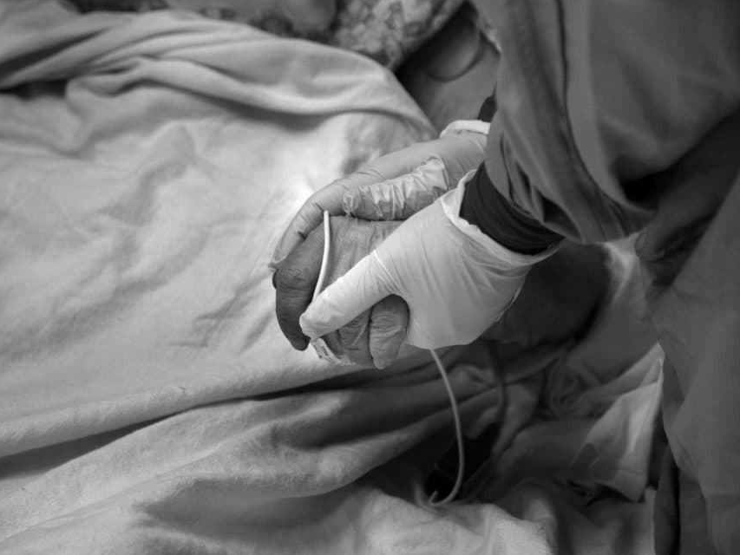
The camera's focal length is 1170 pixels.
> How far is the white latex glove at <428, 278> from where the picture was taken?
About 0.809 meters
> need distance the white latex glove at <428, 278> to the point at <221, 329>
About 0.220 meters
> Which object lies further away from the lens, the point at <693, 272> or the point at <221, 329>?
The point at <221, 329>
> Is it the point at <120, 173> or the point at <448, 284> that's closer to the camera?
The point at <448, 284>
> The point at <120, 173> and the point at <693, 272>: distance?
About 0.549 meters
